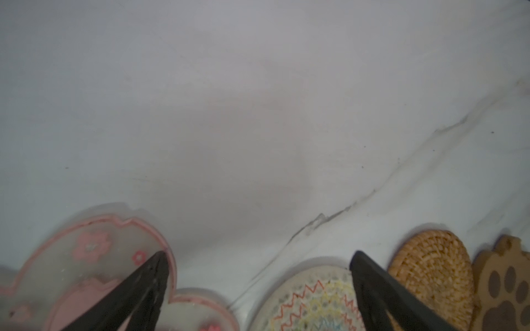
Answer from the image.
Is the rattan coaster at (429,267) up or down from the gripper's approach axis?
down

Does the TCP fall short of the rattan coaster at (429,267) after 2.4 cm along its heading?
yes

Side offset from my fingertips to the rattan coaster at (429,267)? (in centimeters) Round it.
14 cm right

